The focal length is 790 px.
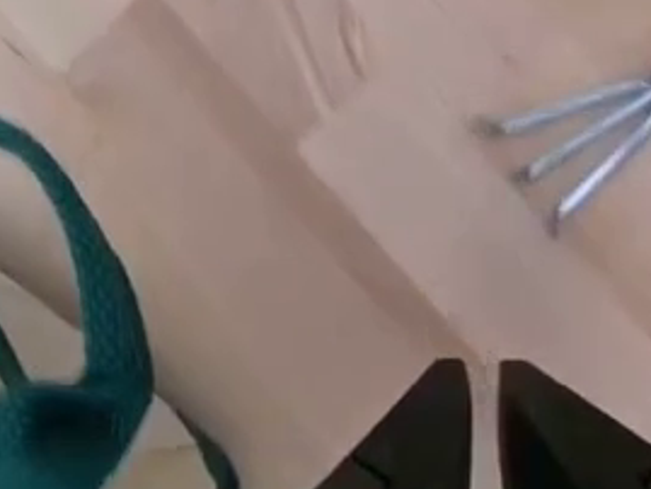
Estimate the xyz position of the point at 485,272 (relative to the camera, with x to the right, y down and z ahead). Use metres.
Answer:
(0.053, 0.009, 0.255)

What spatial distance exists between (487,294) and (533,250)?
21 millimetres

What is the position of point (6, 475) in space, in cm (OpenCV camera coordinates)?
(-5.3, 3.9, 13.5)

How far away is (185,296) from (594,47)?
0.530ft

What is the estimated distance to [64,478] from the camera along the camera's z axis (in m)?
0.139

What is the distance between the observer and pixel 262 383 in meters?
0.272

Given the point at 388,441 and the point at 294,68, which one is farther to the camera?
the point at 294,68

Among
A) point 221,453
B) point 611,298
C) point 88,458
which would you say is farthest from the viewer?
point 221,453

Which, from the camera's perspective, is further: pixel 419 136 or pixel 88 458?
pixel 419 136

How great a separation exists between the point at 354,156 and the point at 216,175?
0.049 metres

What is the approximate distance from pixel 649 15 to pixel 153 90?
17.0cm

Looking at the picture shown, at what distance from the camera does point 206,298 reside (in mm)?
278

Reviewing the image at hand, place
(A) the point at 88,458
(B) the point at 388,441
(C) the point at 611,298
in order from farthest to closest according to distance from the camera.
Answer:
(C) the point at 611,298 → (A) the point at 88,458 → (B) the point at 388,441

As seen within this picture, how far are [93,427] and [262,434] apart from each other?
0.446 ft

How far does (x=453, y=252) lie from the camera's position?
0.844 feet

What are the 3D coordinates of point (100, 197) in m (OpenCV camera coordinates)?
(-0.078, -0.016, 0.289)

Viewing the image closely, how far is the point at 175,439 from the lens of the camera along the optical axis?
252 mm

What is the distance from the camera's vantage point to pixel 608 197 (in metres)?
0.246

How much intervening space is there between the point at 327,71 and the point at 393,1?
0.105 ft

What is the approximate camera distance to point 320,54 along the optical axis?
0.270 metres

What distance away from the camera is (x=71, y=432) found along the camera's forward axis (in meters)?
0.139

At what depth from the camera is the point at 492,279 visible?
0.254 meters

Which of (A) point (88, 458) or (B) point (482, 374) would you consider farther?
(B) point (482, 374)
